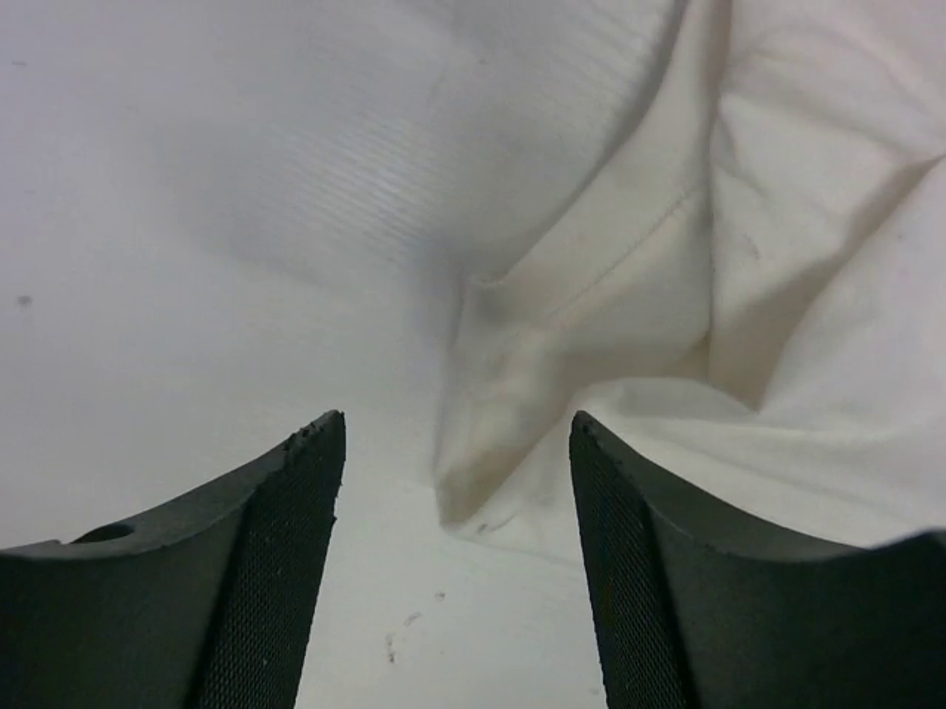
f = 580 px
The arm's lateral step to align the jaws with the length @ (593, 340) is 4.4 cm to the right.
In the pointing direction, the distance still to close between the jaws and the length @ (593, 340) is 4.5 cm.
